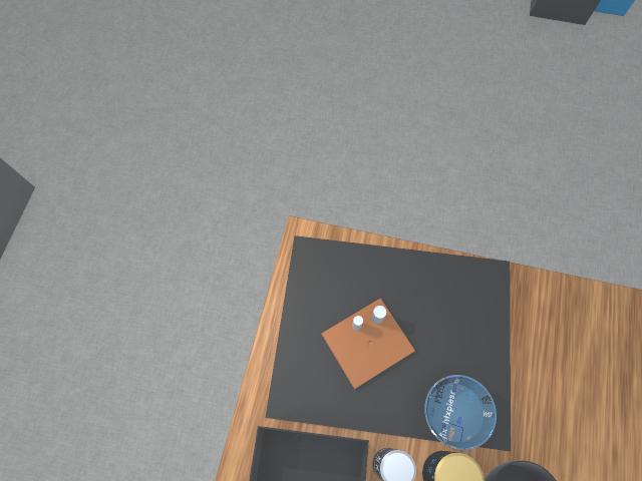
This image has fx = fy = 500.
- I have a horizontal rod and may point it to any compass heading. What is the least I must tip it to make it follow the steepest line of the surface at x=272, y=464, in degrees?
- 0 deg
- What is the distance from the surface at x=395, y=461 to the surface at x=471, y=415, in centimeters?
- 20.8 centimetres
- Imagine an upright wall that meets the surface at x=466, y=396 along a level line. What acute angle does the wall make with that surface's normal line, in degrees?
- 1 deg
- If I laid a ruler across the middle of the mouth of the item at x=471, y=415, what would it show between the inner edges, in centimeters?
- 11.4 centimetres
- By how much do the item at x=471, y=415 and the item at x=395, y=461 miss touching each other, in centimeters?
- 6.1 centimetres
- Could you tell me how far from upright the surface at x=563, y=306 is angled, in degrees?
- 90 deg
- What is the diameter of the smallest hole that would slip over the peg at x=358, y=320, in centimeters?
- 1.7 centimetres
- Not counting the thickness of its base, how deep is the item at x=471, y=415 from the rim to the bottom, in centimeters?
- 3.3 centimetres
